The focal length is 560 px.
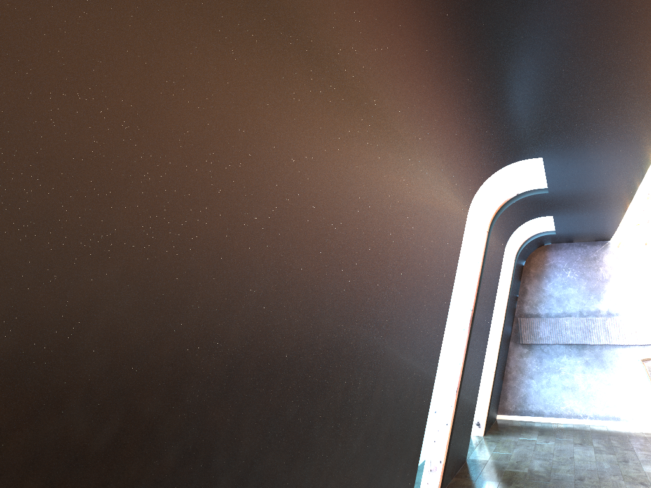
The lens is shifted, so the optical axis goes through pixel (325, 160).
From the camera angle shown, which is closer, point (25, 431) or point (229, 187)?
point (25, 431)

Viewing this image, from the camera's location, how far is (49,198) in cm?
108

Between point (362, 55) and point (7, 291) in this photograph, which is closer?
point (7, 291)

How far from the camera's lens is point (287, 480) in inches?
89.0

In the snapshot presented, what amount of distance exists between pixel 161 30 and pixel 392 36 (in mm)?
1295

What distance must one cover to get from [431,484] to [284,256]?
4.88 metres

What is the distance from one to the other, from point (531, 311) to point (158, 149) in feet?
33.5

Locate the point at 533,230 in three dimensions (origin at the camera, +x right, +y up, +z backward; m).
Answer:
(3.35, -1.13, -8.99)

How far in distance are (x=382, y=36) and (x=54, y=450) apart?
5.89ft

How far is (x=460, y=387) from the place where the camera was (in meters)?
5.88

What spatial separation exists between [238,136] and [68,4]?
0.65 meters

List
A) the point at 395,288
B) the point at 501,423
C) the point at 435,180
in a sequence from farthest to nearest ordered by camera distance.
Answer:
the point at 501,423, the point at 435,180, the point at 395,288

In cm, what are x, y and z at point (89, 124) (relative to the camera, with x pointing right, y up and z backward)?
(-48, 7, -114)

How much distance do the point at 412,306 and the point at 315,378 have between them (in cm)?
140

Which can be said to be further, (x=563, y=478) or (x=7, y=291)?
(x=563, y=478)

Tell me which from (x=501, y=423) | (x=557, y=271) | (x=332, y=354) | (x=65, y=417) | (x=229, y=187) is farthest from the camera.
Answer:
(x=557, y=271)

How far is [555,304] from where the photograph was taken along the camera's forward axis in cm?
1008

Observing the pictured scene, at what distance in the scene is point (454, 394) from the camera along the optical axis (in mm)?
5785

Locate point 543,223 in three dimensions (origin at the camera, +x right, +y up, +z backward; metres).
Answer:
(3.51, -1.02, -8.96)

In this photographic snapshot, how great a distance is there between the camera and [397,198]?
3.02 m

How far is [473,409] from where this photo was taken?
701 centimetres

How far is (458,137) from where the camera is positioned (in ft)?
12.1

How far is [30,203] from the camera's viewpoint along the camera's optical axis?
3.42 feet
